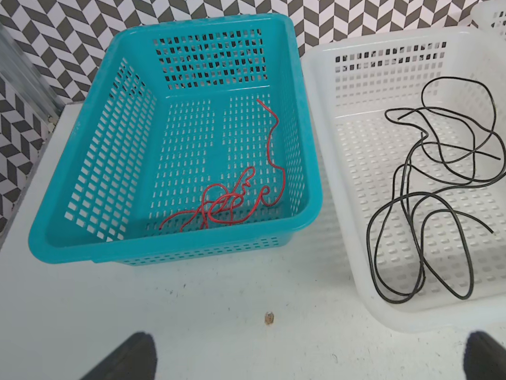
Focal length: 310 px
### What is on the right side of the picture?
A white plastic basket

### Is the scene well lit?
Yes, the scene is bright and evenly lit.

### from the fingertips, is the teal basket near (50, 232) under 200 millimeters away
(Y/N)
N

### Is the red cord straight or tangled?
It is loosely tangled, with one end trailing away.

